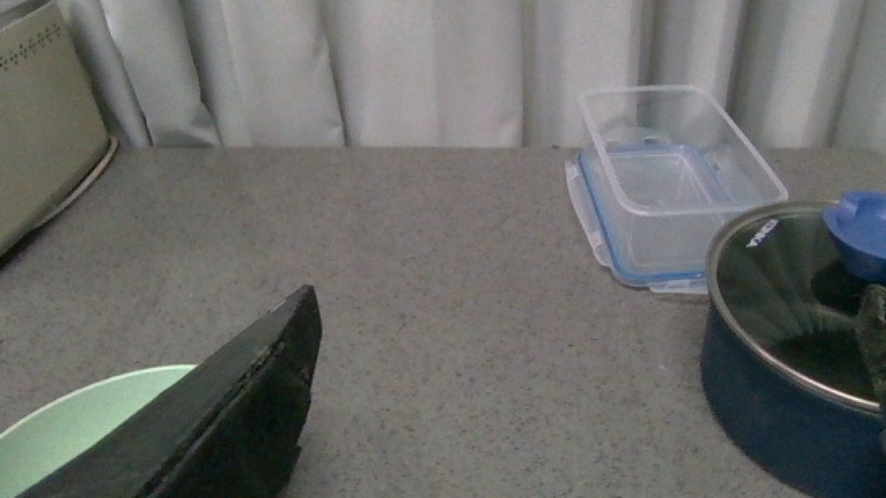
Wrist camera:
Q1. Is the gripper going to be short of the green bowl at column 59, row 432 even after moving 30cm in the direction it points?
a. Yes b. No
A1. b

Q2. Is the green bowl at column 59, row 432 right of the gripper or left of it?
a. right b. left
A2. b

